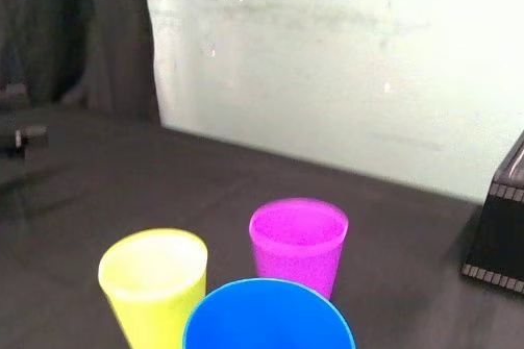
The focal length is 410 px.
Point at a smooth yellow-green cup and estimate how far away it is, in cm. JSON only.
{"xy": [152, 273], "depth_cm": 27.3}
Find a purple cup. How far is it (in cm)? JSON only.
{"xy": [298, 233], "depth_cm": 30.5}
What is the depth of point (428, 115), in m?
0.681
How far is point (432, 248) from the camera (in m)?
0.378
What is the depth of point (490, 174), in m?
0.661
